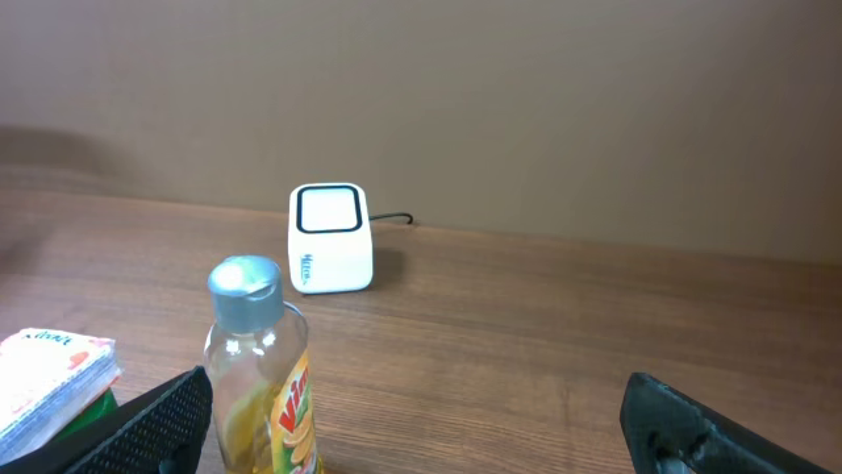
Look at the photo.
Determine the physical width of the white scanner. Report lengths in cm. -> approx. 8.8 cm
